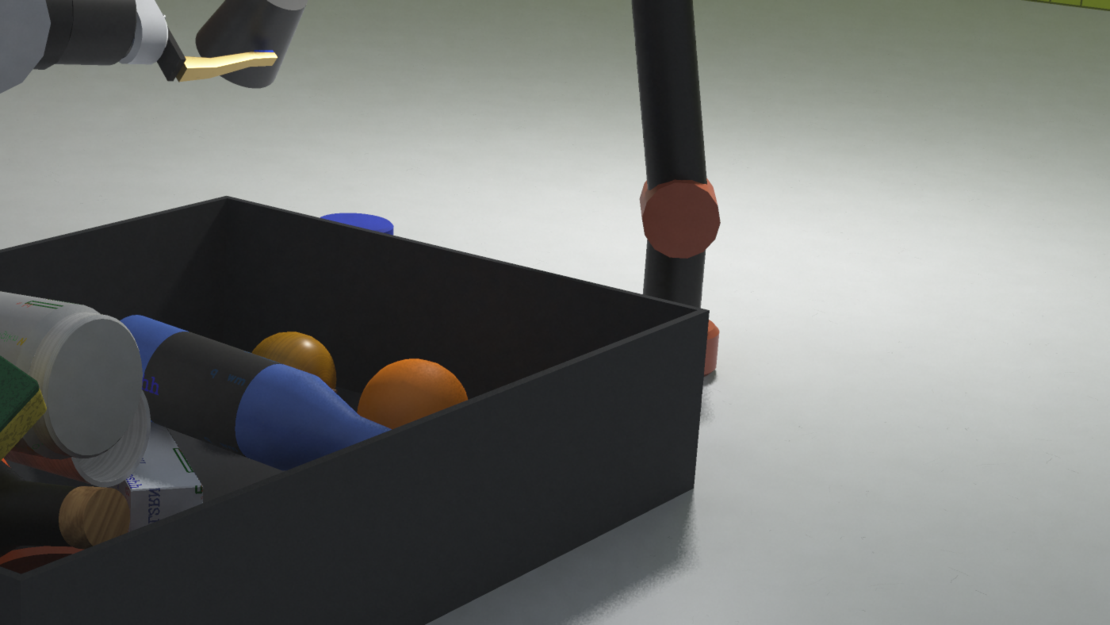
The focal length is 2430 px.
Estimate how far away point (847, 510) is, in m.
1.552
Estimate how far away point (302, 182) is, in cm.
231.8
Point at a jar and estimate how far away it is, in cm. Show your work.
Location: (72, 373)
Edges: (71, 303), (71, 456)
Size in the image = 456 - 303 = 153 px
Actual size ≈ 8.1 cm
Distance from the camera = focal length · actual size / size in the image = 2430 · 8.1 / 153 = 128.6 cm
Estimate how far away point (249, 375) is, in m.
1.442
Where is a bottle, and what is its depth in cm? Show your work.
Location: (242, 399)
Edges: (229, 451), (261, 357)
Size in the image = √((261 - 229)² + (451 - 357)²) = 99 px
Actual size ≈ 5.9 cm
Distance from the camera = focal length · actual size / size in the image = 2430 · 5.9 / 99 = 144.8 cm
